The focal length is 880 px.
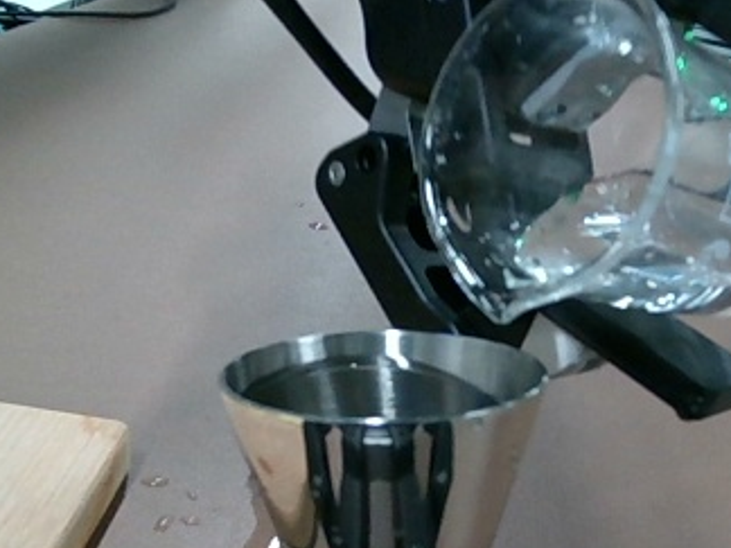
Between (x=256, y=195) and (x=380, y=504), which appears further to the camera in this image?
(x=256, y=195)

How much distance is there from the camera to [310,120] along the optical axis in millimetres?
687

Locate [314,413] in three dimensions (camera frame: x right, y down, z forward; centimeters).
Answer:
(-0.8, 2.2, 13.4)

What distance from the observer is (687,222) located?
0.508 feet

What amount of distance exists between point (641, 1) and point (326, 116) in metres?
0.559

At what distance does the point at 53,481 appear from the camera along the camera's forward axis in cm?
25.8

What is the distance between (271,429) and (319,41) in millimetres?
188

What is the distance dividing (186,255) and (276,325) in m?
0.077

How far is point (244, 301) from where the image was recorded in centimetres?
41.3

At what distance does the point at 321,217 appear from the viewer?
51.7 centimetres

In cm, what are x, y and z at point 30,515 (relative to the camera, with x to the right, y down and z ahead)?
(-9.3, 6.7, 24.5)

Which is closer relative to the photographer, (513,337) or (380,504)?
(380,504)

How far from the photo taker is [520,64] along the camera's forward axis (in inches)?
6.90

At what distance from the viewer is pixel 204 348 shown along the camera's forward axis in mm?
371

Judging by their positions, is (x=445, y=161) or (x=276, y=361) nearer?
(x=276, y=361)

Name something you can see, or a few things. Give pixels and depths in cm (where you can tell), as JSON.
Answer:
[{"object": "glass cup", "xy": [608, 154]}, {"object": "steel jigger", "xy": [386, 449], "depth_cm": 10.1}]

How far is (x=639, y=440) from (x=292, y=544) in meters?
0.272

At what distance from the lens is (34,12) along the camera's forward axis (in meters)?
0.857
